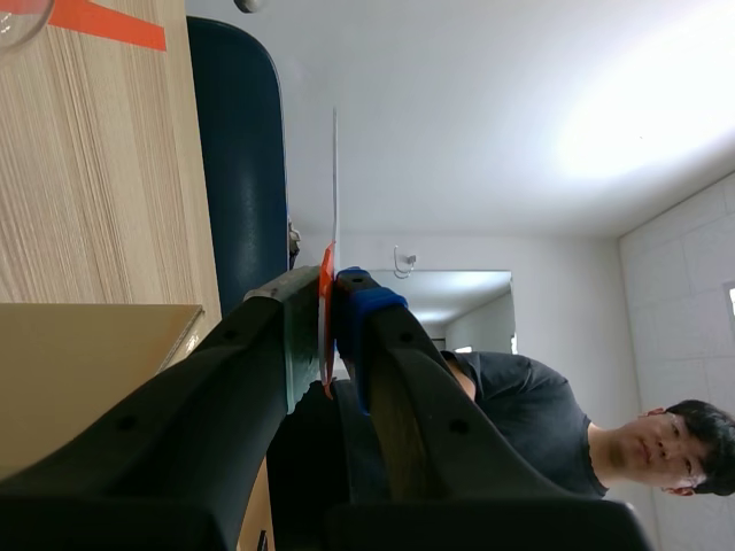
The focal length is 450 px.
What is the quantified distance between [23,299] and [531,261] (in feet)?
9.041

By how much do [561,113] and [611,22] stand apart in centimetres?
40.6

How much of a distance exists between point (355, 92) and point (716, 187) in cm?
175.7

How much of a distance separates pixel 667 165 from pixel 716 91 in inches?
19.96

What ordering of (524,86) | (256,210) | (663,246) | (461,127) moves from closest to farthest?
1. (256,210)
2. (524,86)
3. (461,127)
4. (663,246)

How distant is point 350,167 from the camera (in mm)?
1994

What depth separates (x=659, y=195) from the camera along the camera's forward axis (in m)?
2.211

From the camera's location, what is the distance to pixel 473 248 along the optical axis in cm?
276.4

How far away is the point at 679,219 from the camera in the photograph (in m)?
2.283

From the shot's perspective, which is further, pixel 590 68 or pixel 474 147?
pixel 474 147

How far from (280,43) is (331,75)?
0.192 m

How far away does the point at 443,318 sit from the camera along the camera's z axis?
3.327 meters

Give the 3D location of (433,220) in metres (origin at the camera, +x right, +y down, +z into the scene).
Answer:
(0.328, -0.293, 2.554)

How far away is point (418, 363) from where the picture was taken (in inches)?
3.15

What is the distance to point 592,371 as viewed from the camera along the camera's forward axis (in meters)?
2.619

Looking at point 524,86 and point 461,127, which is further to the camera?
point 461,127

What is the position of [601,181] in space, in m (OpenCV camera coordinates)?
(1.053, -0.424, 2.083)

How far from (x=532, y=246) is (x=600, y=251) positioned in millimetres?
416

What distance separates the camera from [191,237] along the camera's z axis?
0.466 metres

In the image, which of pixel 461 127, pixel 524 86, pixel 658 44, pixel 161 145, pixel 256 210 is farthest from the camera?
pixel 461 127

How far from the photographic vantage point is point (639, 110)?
1.578 metres

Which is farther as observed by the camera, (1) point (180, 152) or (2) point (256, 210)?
(2) point (256, 210)

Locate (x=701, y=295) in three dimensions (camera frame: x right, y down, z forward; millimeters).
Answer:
(1574, 111, 2146)
